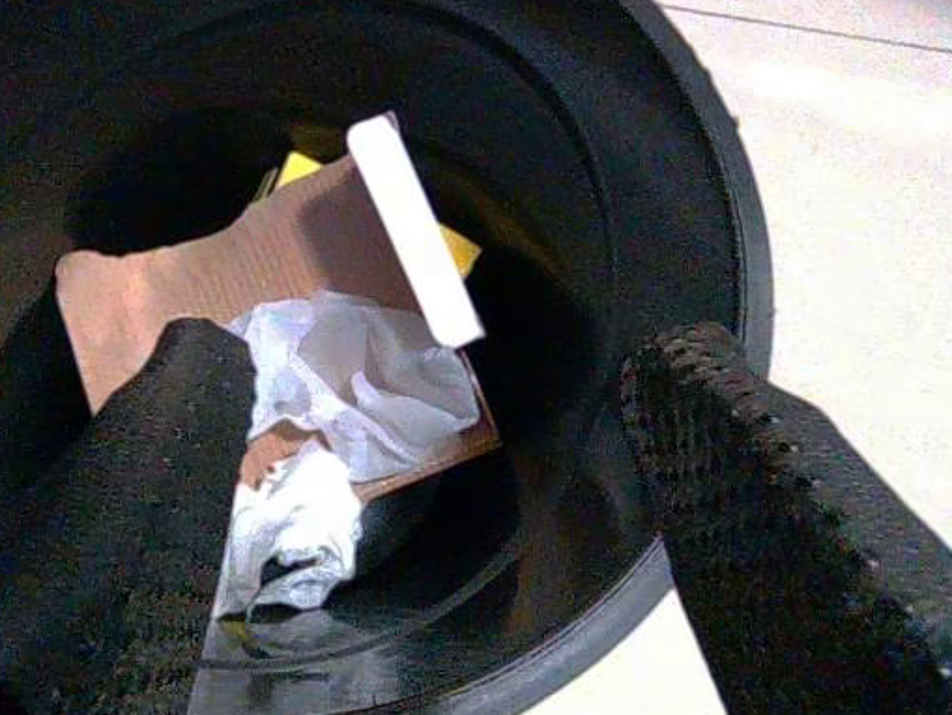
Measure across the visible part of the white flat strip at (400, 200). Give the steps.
Real size ≈ 8.9 cm
Edges: (366, 121), (462, 344)
Apparent size = √((462 - 366)² + (344 - 121)²) = 243 px
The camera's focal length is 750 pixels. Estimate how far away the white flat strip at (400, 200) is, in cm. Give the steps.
Distance from the camera = focal length × real size / apparent size = 750 × 8.9 / 243 = 27.5 cm
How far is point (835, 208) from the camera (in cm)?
51.5
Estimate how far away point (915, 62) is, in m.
0.574
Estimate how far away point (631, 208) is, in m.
0.213
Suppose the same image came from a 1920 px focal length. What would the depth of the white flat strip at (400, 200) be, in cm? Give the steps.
Distance from the camera = focal length × real size / apparent size = 1920 × 8.9 / 243 = 70.3 cm
